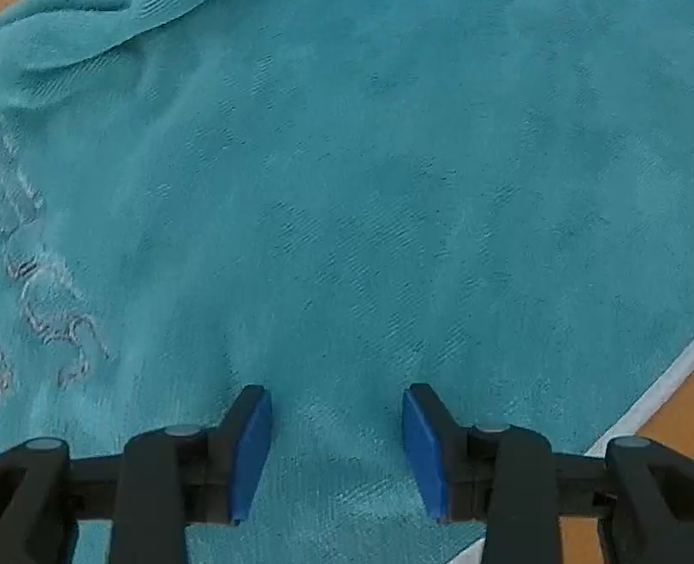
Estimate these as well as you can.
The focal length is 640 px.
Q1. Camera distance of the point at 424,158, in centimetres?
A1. 18.2 centimetres

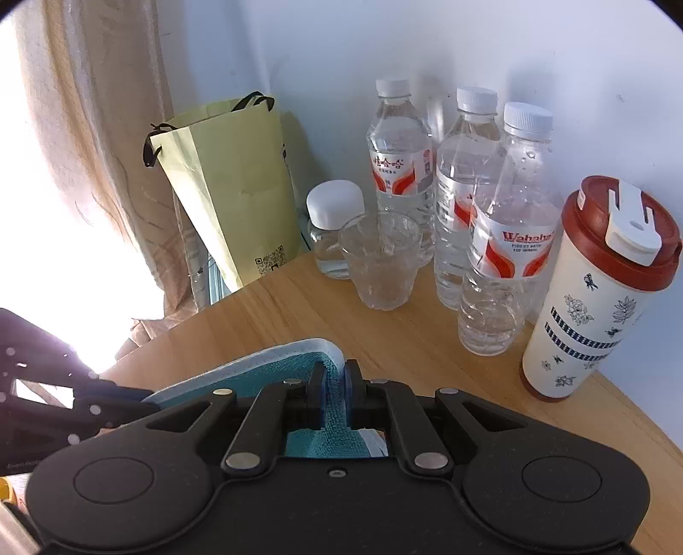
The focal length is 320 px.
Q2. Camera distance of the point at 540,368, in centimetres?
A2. 24.0 centimetres

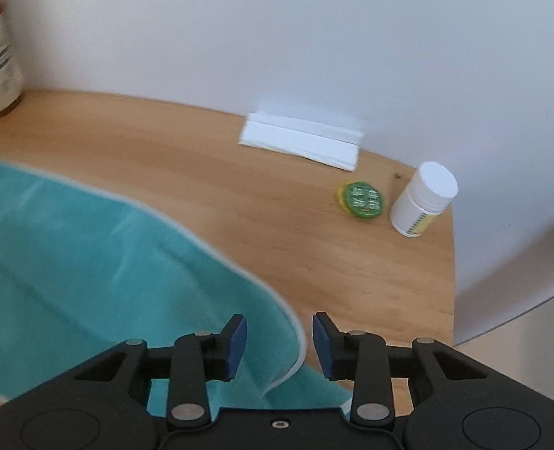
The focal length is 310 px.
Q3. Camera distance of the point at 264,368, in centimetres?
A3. 19.6 centimetres

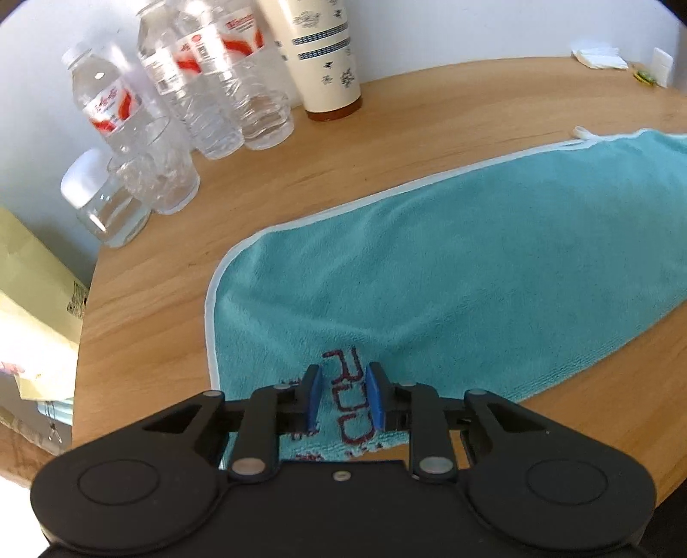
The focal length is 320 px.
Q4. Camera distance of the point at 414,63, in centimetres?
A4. 32.2 centimetres

